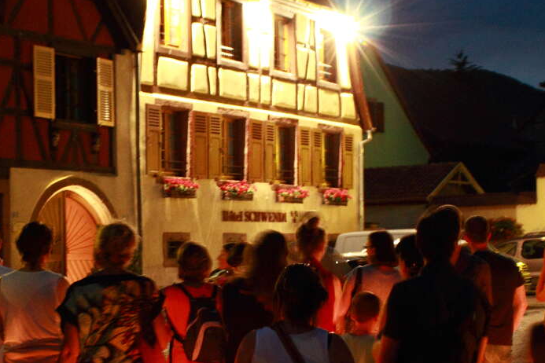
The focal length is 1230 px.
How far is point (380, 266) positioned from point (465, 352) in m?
3.13

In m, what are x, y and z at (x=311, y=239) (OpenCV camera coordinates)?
(0.27, 0.40, 8.53)

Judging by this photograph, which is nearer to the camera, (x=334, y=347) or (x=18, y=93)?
(x=334, y=347)

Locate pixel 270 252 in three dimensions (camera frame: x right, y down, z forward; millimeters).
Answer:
(-13, 389, 6737)

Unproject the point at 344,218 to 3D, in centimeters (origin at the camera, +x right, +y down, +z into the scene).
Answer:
(194, 102, 3378)

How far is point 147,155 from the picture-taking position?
2635cm

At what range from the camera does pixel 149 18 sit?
26566 millimetres

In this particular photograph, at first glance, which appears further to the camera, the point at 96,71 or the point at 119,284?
the point at 96,71

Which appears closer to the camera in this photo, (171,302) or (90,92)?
(171,302)

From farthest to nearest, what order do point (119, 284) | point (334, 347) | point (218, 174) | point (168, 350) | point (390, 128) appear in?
point (390, 128), point (218, 174), point (168, 350), point (119, 284), point (334, 347)

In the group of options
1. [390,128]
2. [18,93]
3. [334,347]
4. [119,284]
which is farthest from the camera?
[390,128]

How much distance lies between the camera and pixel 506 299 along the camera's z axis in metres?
7.96

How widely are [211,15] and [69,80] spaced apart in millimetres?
5290

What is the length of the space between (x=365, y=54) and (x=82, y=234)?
26.4 m

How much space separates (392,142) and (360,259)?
27135 mm

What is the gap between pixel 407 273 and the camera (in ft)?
23.6

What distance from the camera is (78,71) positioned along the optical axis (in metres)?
24.6

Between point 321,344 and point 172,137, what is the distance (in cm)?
2256

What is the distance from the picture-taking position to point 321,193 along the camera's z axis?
3273 centimetres

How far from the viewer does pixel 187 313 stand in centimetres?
666

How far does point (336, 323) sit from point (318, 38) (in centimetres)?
2437

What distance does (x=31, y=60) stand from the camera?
22910 mm

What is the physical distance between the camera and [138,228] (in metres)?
25.7
